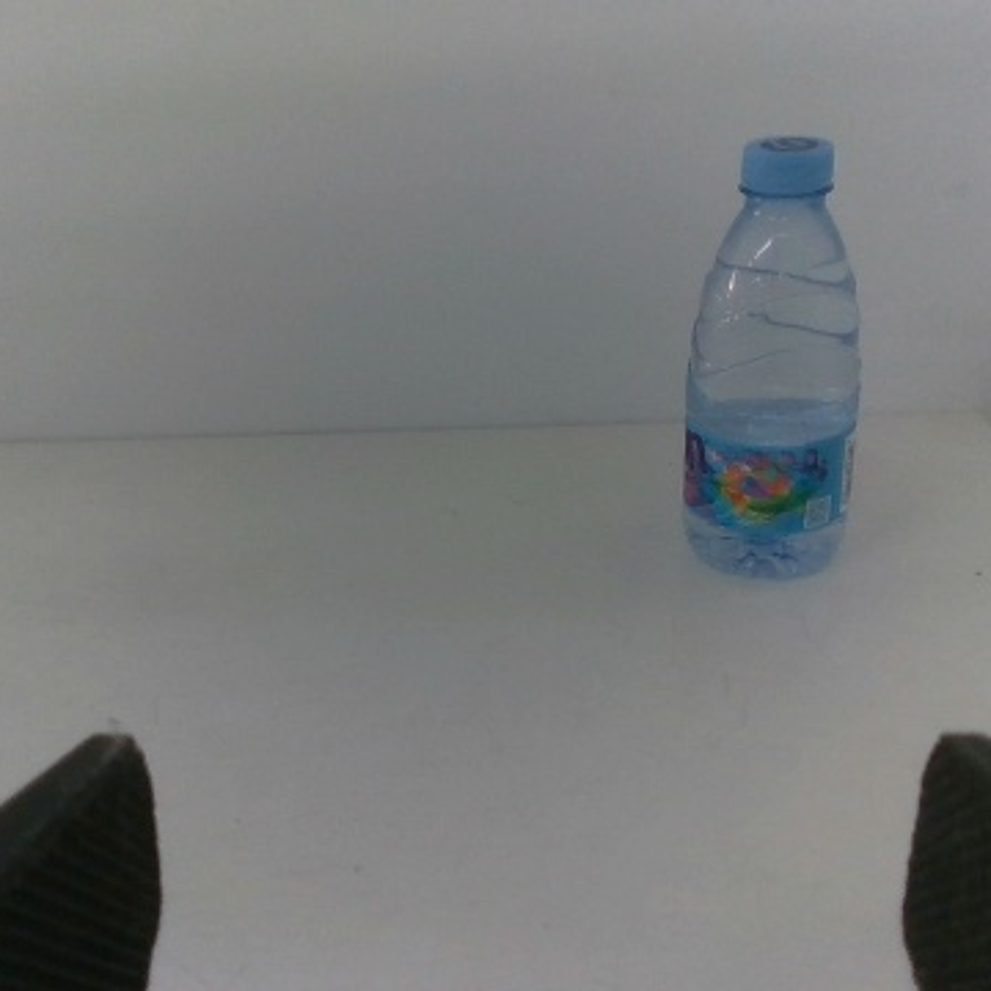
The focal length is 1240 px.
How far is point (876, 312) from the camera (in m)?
0.613
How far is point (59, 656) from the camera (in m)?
0.478
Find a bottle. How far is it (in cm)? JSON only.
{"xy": [777, 328], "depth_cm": 45.0}
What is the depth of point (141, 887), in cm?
11.2
